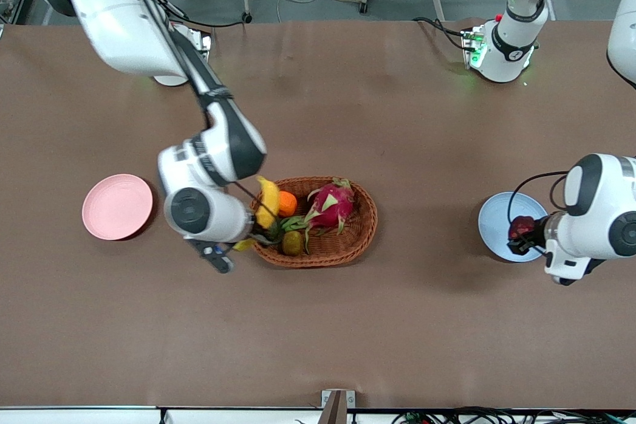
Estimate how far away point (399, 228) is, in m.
1.113
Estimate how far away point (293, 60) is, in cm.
130.6
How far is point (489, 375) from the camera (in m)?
0.980
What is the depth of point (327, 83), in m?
1.276
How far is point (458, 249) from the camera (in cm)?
109.5
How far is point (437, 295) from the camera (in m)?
1.046
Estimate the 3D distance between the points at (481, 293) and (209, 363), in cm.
71.6
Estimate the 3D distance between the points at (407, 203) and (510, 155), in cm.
34.8
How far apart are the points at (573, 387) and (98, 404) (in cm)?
114.6
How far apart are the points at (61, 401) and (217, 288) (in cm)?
44.4
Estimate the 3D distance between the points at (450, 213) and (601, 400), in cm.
56.3
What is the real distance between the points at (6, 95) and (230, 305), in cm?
102.4
